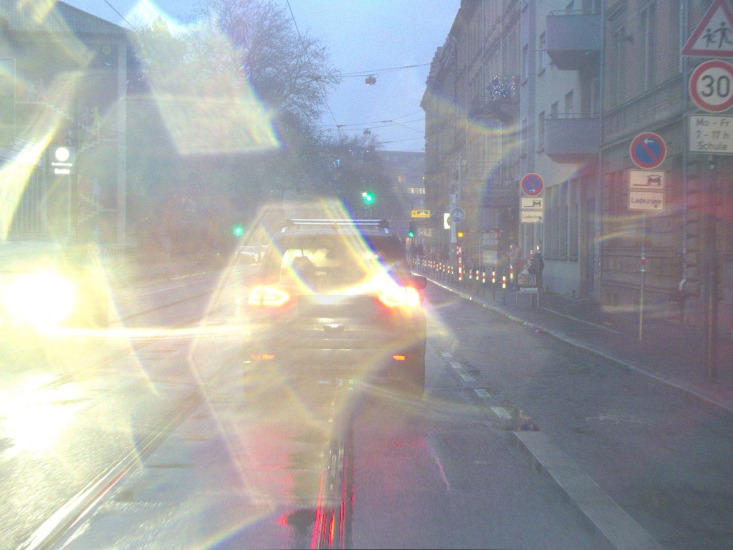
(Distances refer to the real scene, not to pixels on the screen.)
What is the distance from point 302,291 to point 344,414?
1.21 meters

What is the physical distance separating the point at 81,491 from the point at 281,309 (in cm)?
529

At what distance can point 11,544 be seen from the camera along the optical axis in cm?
804

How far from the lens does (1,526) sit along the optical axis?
847 cm

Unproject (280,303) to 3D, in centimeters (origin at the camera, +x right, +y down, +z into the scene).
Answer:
(-81, 27, 1485)

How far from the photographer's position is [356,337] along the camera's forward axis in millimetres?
14761

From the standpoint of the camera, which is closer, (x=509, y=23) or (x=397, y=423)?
(x=397, y=423)

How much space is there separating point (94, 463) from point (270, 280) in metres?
4.05

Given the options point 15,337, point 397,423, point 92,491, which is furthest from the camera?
point 15,337

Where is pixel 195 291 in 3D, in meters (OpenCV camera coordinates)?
(-1.59, 0.16, 14.66)

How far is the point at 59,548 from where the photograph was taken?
314 inches

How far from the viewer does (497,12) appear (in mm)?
17965

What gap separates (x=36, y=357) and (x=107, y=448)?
346 inches

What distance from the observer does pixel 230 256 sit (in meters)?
14.8

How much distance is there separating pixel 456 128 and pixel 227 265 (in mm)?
4418

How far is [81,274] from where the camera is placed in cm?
2049

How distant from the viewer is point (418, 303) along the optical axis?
49.0 feet

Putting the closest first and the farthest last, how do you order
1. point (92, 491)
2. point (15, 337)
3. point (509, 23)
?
point (92, 491) < point (509, 23) < point (15, 337)

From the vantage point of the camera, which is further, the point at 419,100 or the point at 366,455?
the point at 419,100

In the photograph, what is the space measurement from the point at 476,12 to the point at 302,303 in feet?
16.2

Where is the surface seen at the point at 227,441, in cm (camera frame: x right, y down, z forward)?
(-129, 153, 1461)

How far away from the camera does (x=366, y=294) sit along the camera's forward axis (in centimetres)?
1480
